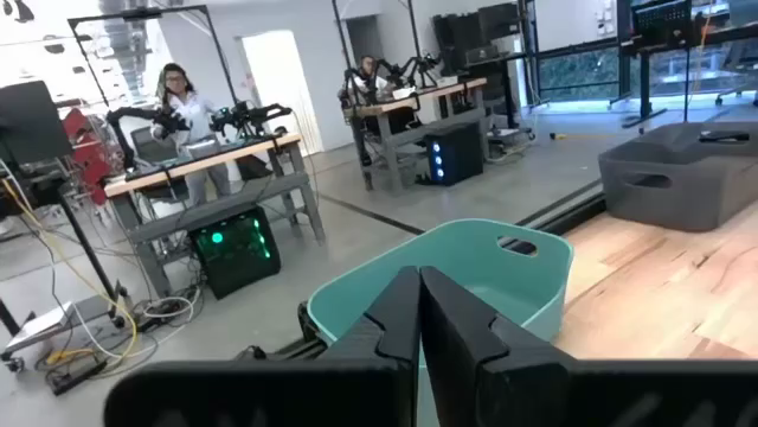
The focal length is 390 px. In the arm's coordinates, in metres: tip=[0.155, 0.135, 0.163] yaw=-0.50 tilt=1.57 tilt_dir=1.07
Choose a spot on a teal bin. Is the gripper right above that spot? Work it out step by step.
Teal bin: at (516, 280)
Where the gripper would land: below the image
Gap right in the image: about 0.095 m
Gap up in the image: about 0.241 m
Image right, in the arm's axes = (cos(yaw), sin(yaw)) = (cos(-0.50), sin(-0.50)) = (0.878, -0.479)
Image up, in the arm's axes = (-sin(yaw), cos(yaw)) = (0.479, 0.878)
Move = gap right * image right + gap up * image up = 0.095 * (0.878, -0.479) + 0.241 * (0.479, 0.878) = (0.199, 0.166) m
New position = tip + move = (0.155, 0.135) + (0.199, 0.166) = (0.354, 0.301) m
Length of the move = sqrt(0.199^2 + 0.166^2) = 0.259 m
Lined up (within 0.02 m)? 0.259 >= 0.02, so no
